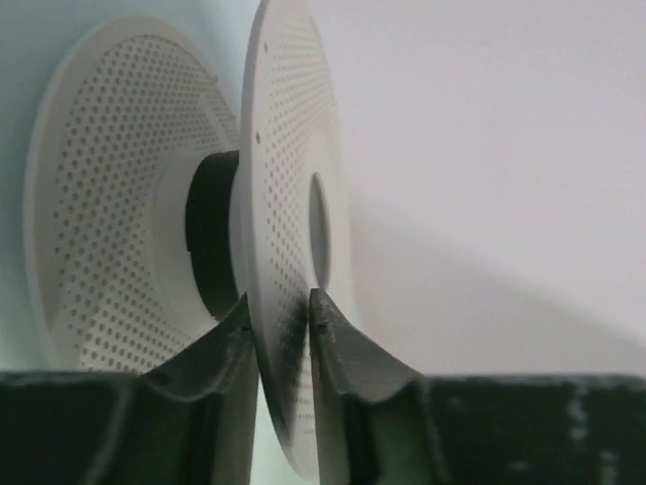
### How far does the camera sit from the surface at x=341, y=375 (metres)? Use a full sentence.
Measured from the camera, the surface at x=341, y=375 is 0.076 m away.

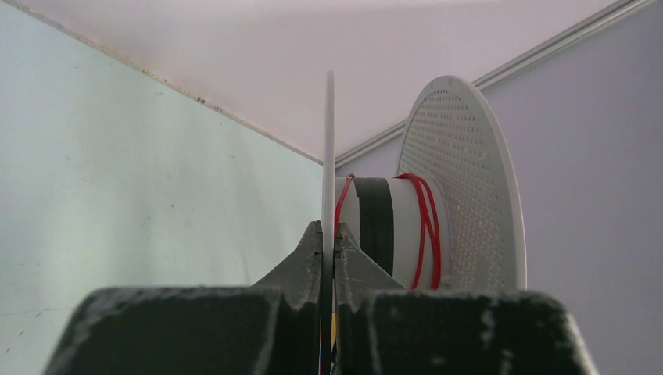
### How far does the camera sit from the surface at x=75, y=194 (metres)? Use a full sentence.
Measured from the camera, the surface at x=75, y=194 is 0.400 m away.

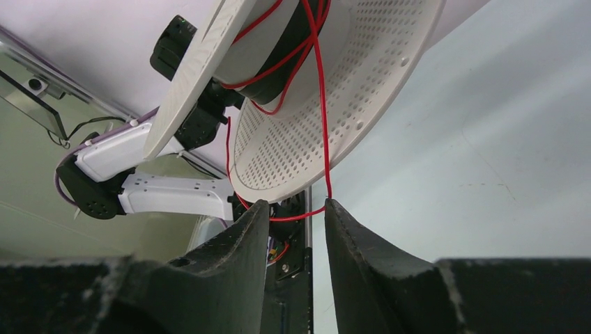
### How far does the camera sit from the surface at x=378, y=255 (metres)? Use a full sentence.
Measured from the camera, the surface at x=378, y=255 is 0.077 m away.

